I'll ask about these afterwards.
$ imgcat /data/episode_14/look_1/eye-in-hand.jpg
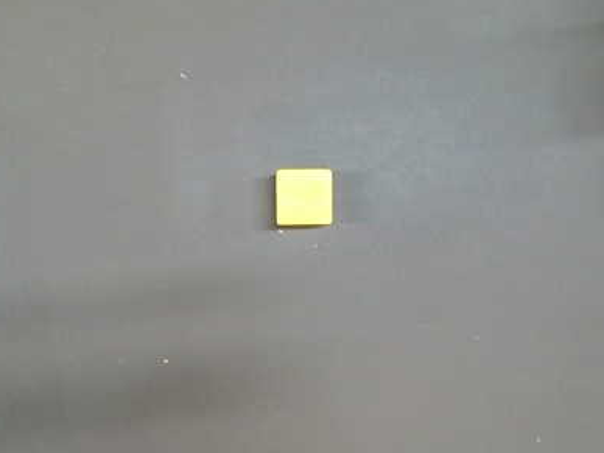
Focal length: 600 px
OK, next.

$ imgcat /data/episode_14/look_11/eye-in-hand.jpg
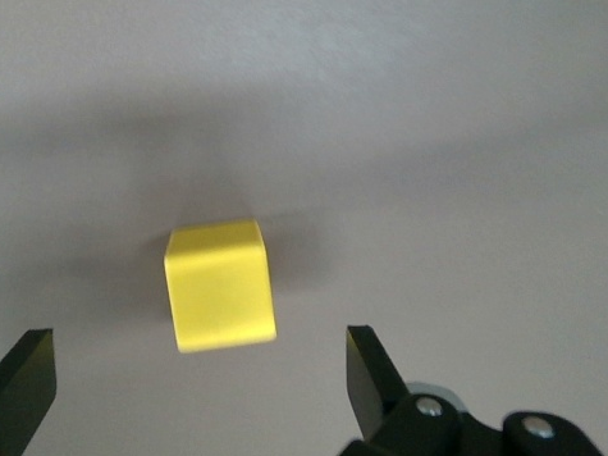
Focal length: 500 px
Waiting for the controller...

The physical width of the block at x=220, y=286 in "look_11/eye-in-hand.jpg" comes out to 5.1 cm.
